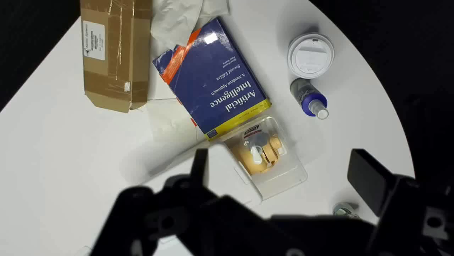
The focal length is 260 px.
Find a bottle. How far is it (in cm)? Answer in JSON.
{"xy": [311, 100], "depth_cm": 52.1}
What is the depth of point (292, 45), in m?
0.50
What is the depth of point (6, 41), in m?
1.37
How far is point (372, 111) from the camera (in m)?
0.69
